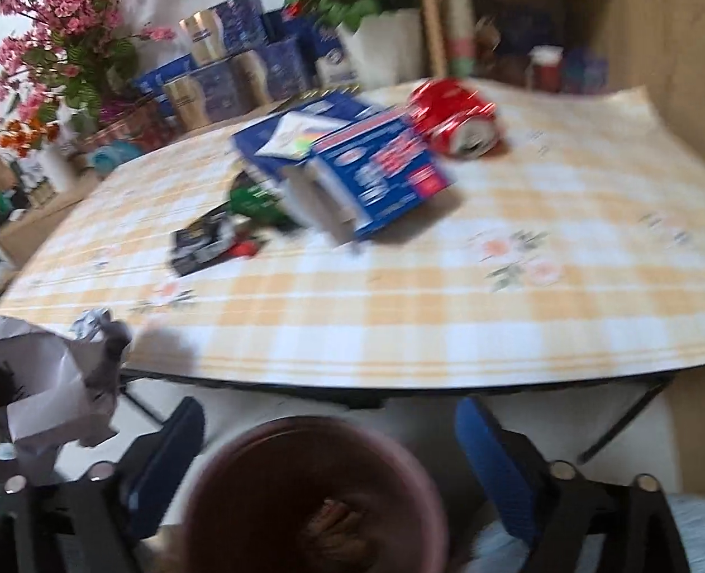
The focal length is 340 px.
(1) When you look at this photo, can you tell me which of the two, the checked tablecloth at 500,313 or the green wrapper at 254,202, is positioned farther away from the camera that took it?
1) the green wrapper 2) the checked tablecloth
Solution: 1
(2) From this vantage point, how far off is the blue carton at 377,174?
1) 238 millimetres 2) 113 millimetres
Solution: 1
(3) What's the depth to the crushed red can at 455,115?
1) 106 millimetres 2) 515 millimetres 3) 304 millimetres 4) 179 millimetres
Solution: 3
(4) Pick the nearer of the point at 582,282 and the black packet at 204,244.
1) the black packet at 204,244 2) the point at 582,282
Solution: 2
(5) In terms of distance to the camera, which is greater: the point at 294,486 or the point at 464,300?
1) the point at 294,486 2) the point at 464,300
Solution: 1
